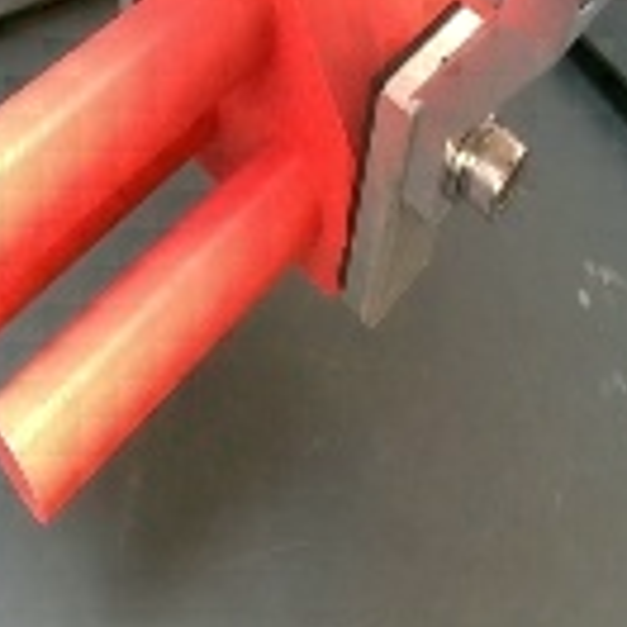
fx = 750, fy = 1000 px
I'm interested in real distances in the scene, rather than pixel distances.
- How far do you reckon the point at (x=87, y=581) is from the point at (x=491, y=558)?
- 9.1 centimeters.
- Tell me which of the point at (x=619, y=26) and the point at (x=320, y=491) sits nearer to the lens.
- The point at (x=320, y=491).
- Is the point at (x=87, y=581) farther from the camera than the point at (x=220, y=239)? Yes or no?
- Yes.
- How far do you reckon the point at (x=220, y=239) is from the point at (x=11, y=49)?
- 15.1 centimeters.
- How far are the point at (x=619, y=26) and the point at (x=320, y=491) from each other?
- 15.0 centimeters.
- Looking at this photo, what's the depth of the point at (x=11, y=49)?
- 23.4 centimeters.
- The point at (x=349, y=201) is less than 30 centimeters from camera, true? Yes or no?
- Yes.
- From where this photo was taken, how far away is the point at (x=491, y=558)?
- 17.4 centimeters.
